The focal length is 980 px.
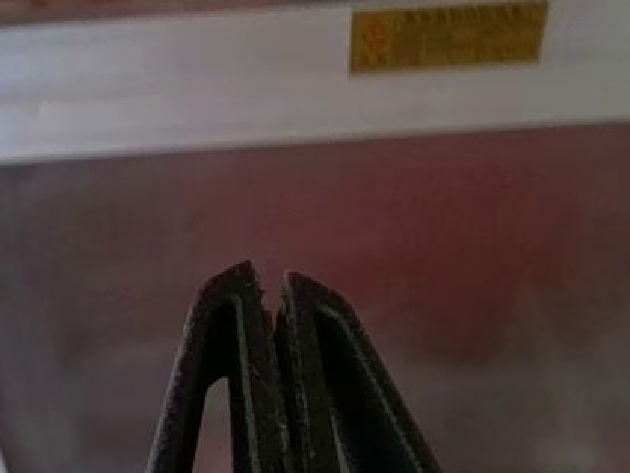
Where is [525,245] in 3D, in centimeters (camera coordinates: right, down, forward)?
(11.8, 0.6, 58.9)

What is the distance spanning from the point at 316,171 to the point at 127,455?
27.2 centimetres

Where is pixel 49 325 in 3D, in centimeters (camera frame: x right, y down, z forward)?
(-16.6, 5.4, 59.0)

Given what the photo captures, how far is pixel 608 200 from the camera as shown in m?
0.575

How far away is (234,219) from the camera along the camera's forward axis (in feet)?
1.819

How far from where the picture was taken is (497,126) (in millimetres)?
536

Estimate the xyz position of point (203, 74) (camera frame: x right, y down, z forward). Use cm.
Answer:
(-5.8, -8.0, 49.4)

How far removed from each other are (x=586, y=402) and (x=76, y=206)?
1.221ft

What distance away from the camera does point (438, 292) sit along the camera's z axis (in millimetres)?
608

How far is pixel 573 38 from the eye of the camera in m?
0.507

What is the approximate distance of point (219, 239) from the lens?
0.563 m

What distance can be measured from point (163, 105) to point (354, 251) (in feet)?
0.480

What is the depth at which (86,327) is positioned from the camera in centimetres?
59.4

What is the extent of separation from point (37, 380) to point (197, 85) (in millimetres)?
240

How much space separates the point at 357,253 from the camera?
1.906 feet

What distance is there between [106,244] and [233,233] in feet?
0.239

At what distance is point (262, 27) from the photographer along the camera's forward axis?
19.04 inches

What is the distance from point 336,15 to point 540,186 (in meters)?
0.159
